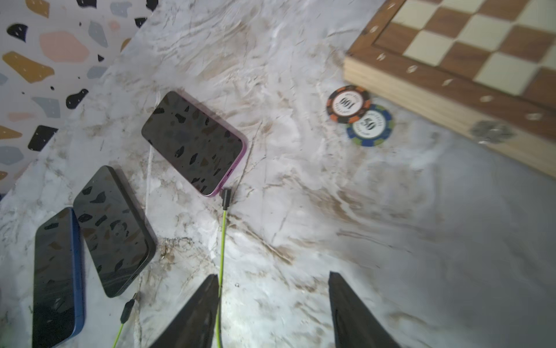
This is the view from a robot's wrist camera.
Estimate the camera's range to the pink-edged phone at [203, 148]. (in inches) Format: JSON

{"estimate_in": 9}

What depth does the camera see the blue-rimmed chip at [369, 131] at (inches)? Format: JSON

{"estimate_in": 7}

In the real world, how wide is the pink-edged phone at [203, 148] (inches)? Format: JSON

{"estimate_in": 3}

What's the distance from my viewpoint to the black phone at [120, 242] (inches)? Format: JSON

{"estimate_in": 9}

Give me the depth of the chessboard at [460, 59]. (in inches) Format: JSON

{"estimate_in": 6}

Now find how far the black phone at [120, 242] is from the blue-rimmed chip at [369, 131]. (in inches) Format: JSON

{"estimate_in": 11}

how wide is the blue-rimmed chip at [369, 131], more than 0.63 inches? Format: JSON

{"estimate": true}

